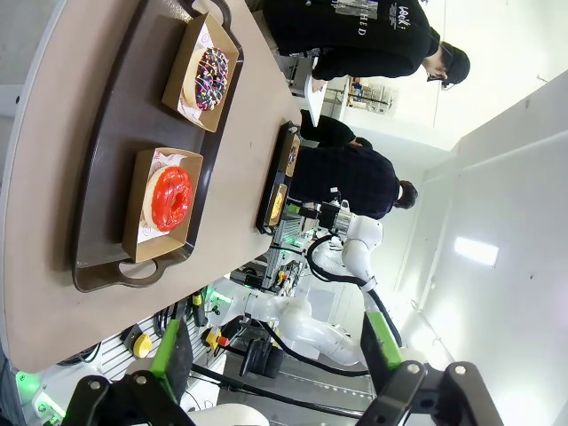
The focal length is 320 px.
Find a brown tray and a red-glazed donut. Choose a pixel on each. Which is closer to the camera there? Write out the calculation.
Brown tray: at (133, 123), depth ≈ 34.2 cm
Red-glazed donut: at (172, 190), depth ≈ 40.6 cm
Depths: 34.2 < 40.6
Closer to the camera: brown tray
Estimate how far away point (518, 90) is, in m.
2.69
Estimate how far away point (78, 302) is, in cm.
31.8
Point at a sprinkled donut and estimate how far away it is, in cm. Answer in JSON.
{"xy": [208, 68], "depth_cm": 39.8}
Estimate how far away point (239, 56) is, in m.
0.51
